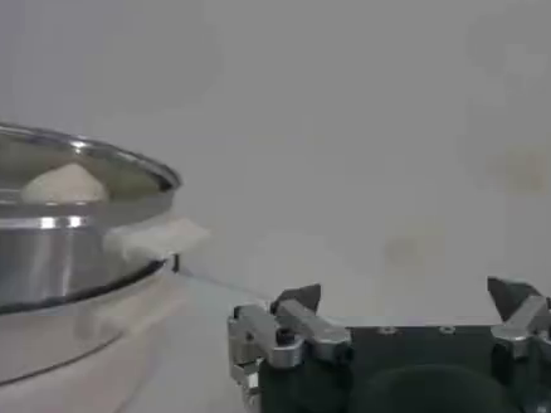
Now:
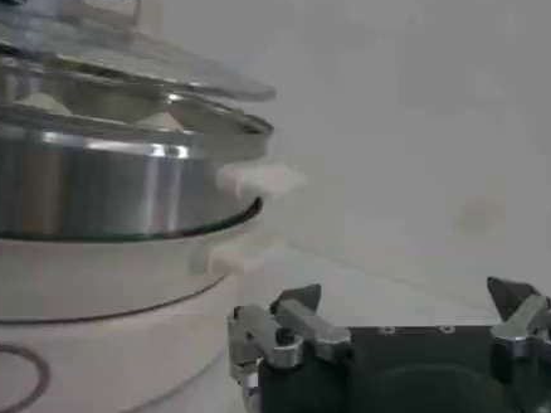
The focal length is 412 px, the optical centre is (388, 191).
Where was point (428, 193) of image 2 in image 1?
[356, 230]
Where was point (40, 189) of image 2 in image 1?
out of view
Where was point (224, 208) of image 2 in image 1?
[113, 271]
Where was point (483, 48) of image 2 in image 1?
[404, 92]
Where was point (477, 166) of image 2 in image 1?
[402, 204]
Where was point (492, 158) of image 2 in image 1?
[415, 195]
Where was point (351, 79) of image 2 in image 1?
[280, 121]
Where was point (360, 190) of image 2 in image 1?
[290, 228]
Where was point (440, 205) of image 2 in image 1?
[368, 242]
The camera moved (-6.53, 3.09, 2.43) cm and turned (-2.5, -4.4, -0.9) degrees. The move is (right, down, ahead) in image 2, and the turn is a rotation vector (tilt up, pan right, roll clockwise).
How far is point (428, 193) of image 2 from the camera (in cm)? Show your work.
Match in image 1: (356, 230)
Lens distortion: small
Corrected for the turn = (356, 230) rotated by (2.5, 4.4, 0.9) degrees = (387, 212)
Parallax in x = 387 - 428 = -41 px
Pixels from centre = 387 - 388 = -1 px
Depth = (focal length * move right - pixels from centre * move ahead) / parallax = (412 * (-6.53) - (-1) * 2.43) / (-41) = (-2690.36 - (-2.43)) / (-41) = -2687.93 / (-41) = 65.6 cm
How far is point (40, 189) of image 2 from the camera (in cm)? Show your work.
Match in image 1: out of view, so can't triangulate
Depth: about 22.9 cm
